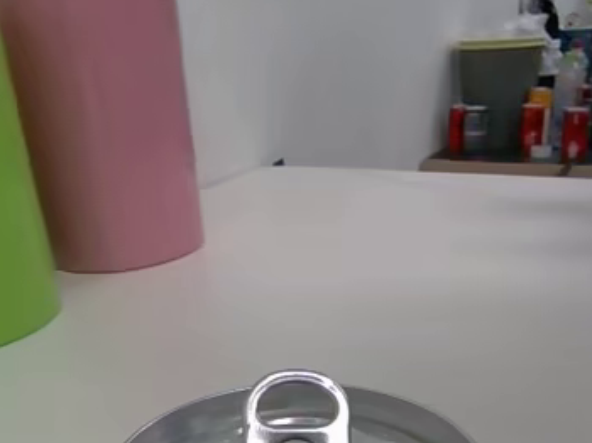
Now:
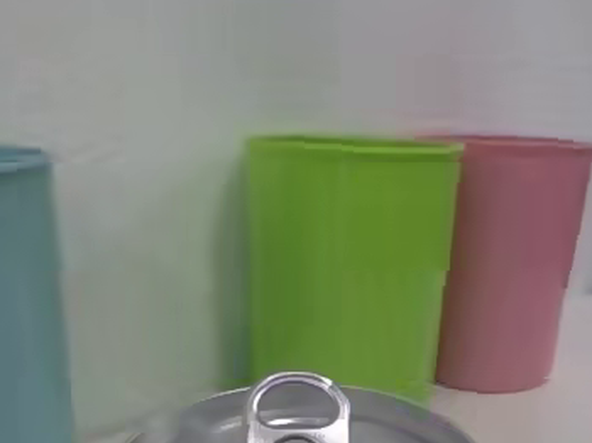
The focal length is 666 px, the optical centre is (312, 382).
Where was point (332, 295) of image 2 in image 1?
out of view
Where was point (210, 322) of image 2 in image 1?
out of view
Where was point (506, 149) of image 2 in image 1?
out of view
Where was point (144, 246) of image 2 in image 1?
out of view
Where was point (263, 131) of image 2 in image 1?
out of view
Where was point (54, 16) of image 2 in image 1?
out of view
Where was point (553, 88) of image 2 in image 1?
out of view
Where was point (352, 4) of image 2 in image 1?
out of view
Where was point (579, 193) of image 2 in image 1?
[165, 34]
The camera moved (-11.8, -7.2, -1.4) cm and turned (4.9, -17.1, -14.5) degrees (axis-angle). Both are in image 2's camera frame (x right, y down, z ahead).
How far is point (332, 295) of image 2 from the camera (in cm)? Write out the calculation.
In image 1: out of view, so can't triangulate
Estimated depth ≈ 46.2 cm
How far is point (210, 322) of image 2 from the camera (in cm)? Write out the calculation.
In image 1: out of view, so can't triangulate
Estimated depth ≈ 55.4 cm
